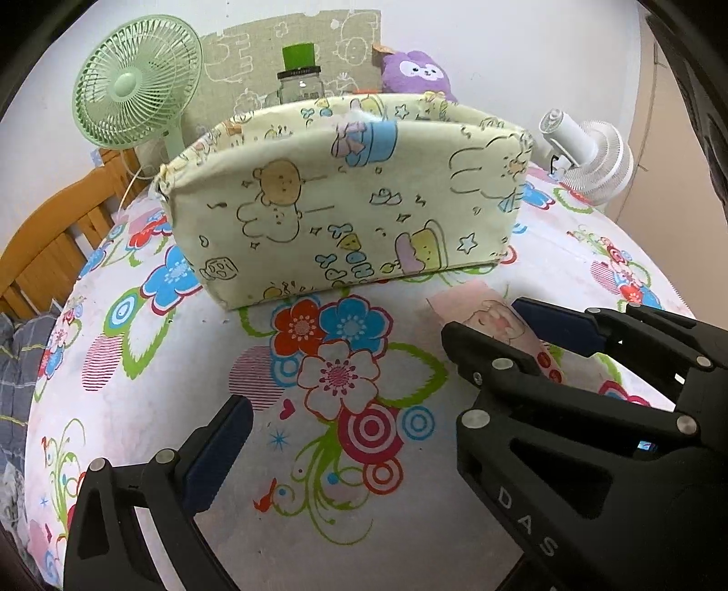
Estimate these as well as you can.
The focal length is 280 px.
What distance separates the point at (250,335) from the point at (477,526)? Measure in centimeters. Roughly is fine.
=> 16 cm
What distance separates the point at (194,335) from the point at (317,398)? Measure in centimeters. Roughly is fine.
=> 10 cm
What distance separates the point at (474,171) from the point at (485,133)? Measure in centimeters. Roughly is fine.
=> 2 cm
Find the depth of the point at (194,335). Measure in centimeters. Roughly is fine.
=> 16 cm
